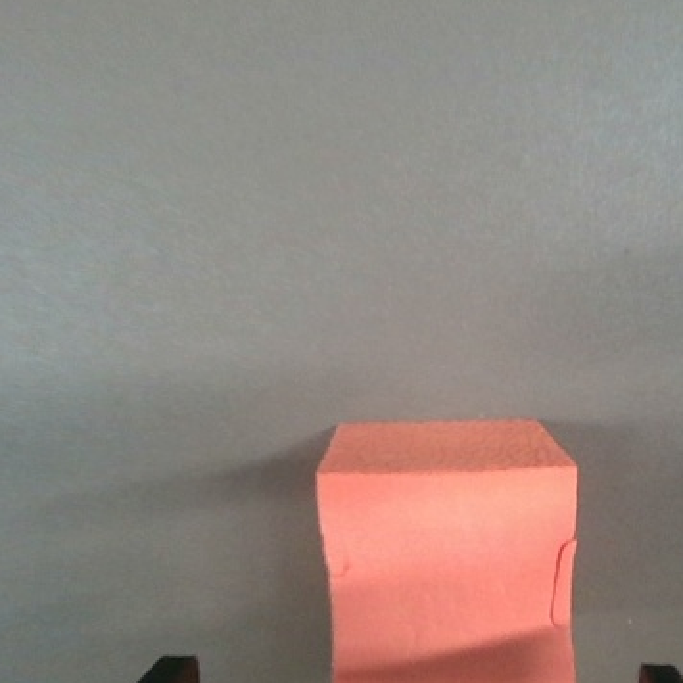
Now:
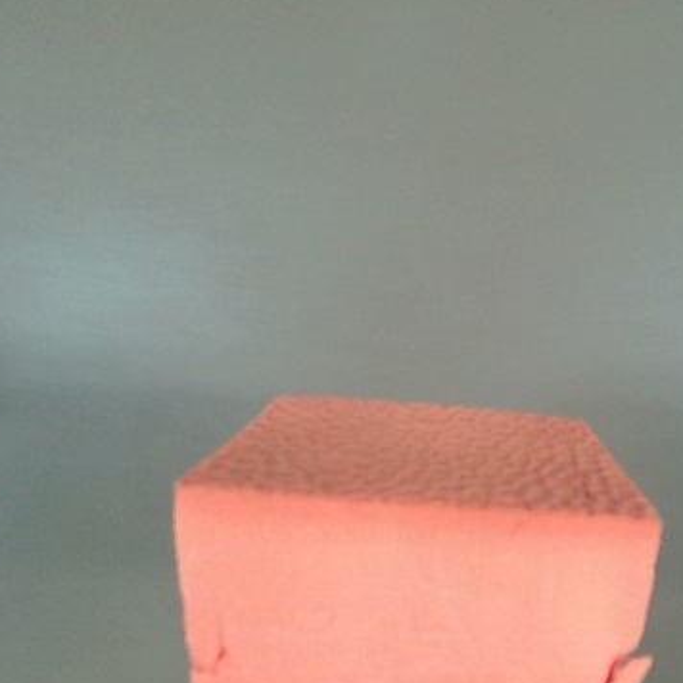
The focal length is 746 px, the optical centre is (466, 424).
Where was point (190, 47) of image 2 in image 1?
out of view
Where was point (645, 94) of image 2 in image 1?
out of view
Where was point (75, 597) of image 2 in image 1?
out of view
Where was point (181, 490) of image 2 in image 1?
moved
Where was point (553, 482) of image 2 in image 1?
moved
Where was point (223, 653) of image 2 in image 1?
moved
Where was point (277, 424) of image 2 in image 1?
moved
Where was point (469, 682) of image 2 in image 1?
moved
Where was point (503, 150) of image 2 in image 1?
out of view
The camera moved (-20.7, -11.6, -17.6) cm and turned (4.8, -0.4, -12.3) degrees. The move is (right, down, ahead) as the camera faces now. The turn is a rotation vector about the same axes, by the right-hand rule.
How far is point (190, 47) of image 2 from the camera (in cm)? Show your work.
In image 1: out of view, so can't triangulate
Depth ≈ 35.3 cm
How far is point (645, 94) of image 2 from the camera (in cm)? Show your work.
In image 1: out of view, so can't triangulate
Depth ≈ 36.1 cm
